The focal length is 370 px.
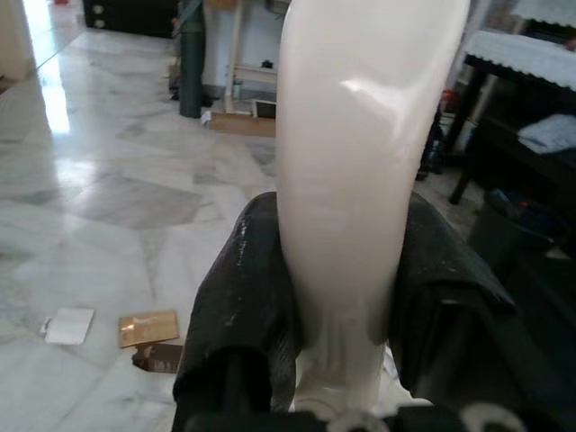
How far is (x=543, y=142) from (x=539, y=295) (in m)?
0.645

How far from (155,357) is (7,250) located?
1.958 ft

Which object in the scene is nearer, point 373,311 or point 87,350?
point 373,311

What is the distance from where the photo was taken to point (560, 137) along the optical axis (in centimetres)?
132.1

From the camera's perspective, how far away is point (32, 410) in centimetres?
75.4

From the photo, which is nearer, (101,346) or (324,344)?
(324,344)

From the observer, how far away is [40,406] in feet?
2.495

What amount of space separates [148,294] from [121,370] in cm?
22.4

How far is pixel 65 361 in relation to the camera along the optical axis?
83.1 cm

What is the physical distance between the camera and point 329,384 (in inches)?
2.98

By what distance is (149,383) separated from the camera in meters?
0.820

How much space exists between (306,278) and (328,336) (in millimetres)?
14

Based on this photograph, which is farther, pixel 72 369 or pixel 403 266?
pixel 72 369

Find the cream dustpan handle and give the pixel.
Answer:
[346,135]

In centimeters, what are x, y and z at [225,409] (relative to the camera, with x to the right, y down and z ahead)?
(-1.5, 4.6, 8.5)

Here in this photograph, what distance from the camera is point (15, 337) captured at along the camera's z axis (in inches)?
33.64

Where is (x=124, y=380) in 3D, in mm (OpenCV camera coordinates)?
(-370, 380, 818)

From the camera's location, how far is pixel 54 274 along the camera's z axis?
1.013 metres
